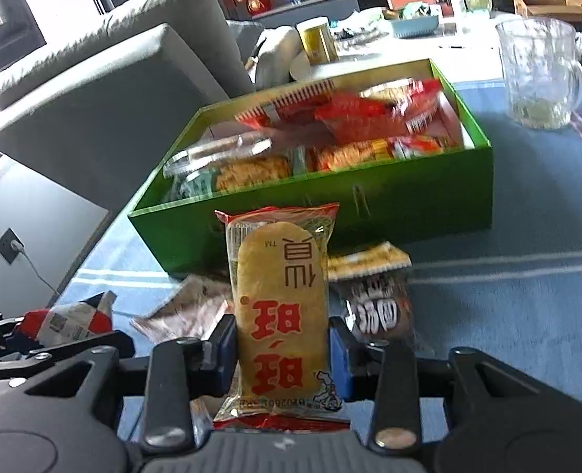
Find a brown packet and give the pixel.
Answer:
(188,310)

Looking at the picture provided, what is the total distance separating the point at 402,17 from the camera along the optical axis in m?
0.987

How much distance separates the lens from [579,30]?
60.80 inches

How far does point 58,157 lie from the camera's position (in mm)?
764

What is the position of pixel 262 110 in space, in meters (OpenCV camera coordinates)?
(-0.025, -0.114, 0.340)

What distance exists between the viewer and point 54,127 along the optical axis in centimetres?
66.5

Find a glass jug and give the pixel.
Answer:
(538,73)

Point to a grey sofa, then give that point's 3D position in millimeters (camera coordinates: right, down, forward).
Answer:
(109,92), at (-313, -250, 593)

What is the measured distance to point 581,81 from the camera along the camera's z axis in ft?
0.815

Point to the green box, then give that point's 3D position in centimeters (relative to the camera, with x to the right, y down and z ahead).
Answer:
[425,202], at (8.9, -2.2, 25.0)

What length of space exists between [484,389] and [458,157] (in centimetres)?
18.7

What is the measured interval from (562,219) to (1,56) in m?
1.581

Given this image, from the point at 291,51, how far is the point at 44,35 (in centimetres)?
104.1

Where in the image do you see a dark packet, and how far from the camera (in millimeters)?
(375, 307), 211 millimeters

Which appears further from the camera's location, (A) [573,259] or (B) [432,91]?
(B) [432,91]

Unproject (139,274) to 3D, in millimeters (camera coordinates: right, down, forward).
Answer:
(-141, 35, 345)

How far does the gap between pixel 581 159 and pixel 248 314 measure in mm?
322

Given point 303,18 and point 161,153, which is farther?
point 303,18

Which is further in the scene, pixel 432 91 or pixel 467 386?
pixel 432 91

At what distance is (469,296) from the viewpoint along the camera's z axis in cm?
22.2

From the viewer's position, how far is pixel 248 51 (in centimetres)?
86.0

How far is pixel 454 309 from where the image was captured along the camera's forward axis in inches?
8.63

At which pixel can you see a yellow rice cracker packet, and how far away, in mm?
[280,302], 128 mm
